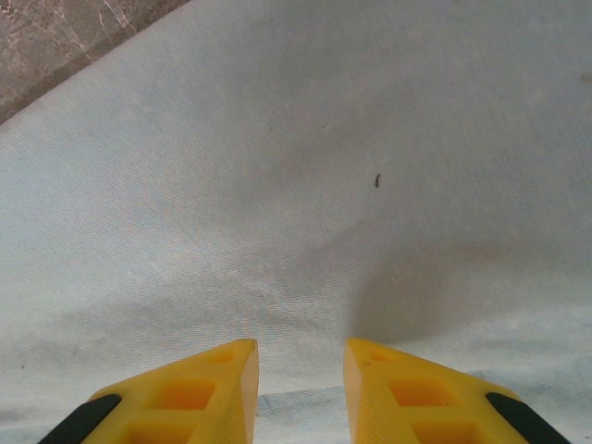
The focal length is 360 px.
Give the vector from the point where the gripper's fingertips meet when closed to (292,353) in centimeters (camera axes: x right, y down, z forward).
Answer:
(-0.3, 1.5, 4.1)

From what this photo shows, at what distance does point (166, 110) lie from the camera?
0.10 m

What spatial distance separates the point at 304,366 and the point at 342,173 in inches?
3.06

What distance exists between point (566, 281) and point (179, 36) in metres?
0.12

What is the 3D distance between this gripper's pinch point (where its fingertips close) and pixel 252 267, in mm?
37

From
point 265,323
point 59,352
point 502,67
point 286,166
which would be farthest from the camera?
point 59,352

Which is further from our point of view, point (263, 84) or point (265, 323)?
point (265, 323)

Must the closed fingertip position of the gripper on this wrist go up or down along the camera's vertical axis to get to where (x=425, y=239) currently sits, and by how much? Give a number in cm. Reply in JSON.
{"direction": "up", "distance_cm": 2.9}

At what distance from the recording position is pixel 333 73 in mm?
90

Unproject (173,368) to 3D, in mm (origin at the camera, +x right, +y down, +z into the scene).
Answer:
(-26, 30, 73)

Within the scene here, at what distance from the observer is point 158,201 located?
0.388 ft

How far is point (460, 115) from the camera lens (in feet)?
0.29

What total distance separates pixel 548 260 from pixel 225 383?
8.9 centimetres

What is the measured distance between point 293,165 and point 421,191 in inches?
1.41

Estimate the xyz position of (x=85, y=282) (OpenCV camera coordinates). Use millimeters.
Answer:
(-86, 25, 143)

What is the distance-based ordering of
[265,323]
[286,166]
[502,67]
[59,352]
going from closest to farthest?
[502,67], [286,166], [265,323], [59,352]

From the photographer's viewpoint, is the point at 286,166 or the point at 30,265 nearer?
the point at 286,166

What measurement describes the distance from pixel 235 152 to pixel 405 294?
6.8cm

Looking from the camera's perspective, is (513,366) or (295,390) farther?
(295,390)

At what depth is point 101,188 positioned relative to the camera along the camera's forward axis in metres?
0.12

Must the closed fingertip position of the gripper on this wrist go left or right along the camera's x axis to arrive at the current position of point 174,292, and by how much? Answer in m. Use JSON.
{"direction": "left", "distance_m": 0.047}

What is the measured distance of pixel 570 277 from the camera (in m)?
0.10

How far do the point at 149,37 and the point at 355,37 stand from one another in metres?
0.06

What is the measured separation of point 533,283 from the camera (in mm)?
101

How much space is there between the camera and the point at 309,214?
108 mm

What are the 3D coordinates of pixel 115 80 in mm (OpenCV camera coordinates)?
(-53, -40, 104)

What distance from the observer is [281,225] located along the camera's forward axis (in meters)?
0.11
